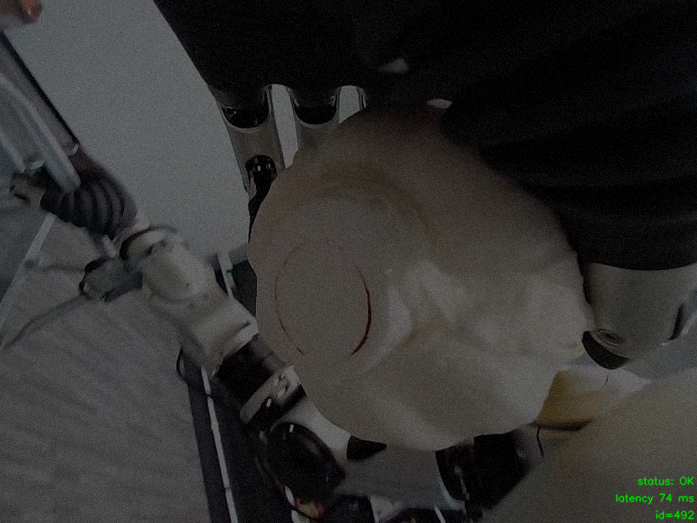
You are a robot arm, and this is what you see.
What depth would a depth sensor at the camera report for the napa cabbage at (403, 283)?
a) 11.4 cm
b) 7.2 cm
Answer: b) 7.2 cm
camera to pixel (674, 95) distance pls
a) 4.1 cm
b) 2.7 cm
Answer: a) 4.1 cm
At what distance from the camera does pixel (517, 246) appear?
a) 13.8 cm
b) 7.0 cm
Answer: b) 7.0 cm
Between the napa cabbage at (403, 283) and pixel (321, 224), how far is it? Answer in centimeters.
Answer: 2.3 cm
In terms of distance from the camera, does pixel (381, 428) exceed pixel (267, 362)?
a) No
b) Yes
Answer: a) No
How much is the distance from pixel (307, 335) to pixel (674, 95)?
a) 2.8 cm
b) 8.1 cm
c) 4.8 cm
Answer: b) 8.1 cm
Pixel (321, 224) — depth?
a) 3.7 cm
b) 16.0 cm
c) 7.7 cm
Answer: c) 7.7 cm
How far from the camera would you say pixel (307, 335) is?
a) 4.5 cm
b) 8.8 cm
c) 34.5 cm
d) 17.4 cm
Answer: b) 8.8 cm
